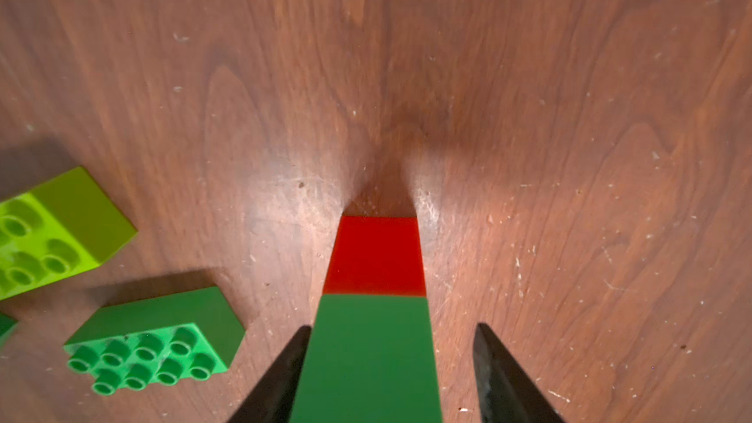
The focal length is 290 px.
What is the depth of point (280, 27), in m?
0.093
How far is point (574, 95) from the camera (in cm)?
10.4
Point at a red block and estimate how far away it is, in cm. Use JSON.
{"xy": [376, 253], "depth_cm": 10.1}
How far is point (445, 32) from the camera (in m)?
0.095
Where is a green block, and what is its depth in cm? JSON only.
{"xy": [371, 362], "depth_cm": 6.9}
